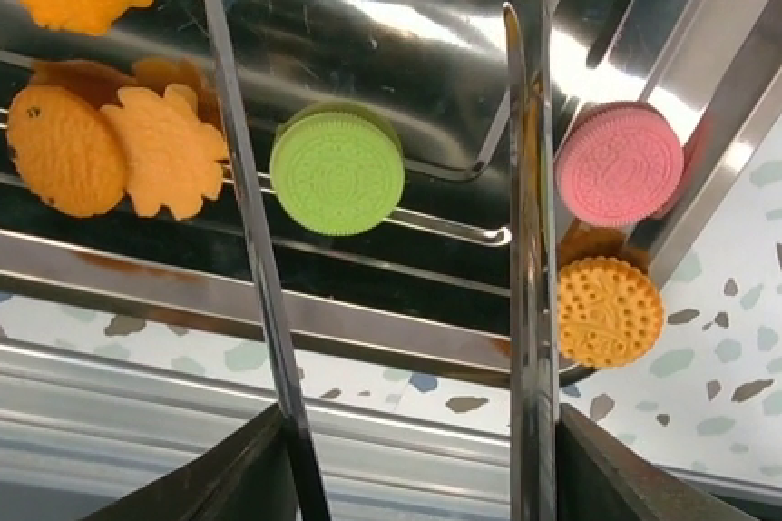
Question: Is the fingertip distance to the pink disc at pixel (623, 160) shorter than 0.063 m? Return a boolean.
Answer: False

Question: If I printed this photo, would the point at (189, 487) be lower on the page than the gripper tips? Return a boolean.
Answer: True

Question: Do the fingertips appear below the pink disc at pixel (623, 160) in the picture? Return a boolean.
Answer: True

